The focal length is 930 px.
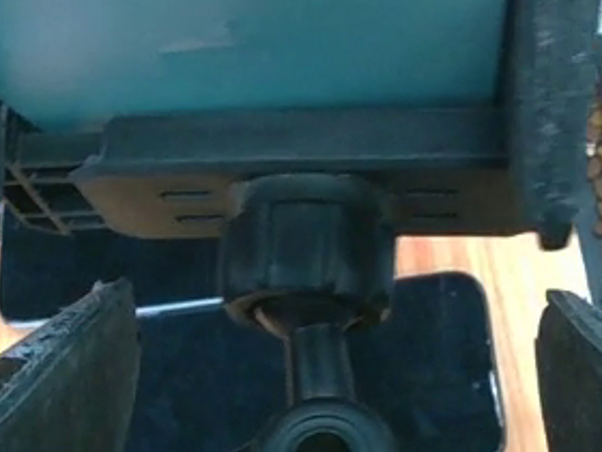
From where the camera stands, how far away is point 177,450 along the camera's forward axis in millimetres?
339

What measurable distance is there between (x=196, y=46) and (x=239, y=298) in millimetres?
34

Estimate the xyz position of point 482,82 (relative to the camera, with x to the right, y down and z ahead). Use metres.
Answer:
(0.023, -0.018, 0.118)

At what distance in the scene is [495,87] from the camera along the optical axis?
0.119 metres

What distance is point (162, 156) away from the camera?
12.6 cm

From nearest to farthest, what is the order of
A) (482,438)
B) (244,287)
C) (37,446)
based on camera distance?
(37,446) < (244,287) < (482,438)

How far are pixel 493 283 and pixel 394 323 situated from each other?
4.0cm

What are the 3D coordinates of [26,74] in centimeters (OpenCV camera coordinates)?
(-3.5, -1.9, 11.9)

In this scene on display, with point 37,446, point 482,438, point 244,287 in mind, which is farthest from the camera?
point 482,438

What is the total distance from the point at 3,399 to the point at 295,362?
0.042 meters

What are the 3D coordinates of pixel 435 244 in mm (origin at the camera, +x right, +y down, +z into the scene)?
(51, 7, 353)

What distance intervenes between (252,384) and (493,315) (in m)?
0.091

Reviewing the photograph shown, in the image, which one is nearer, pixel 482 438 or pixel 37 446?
pixel 37 446

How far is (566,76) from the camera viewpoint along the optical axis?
0.102 meters

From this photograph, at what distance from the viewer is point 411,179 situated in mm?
124

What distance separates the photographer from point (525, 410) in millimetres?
323

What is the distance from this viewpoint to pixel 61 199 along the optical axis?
5.72 inches

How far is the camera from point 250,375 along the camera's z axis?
342 mm

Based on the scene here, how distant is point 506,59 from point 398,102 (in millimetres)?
17

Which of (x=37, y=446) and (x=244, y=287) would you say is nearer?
(x=37, y=446)

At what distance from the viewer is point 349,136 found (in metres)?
0.122

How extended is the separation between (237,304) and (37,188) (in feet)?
0.124
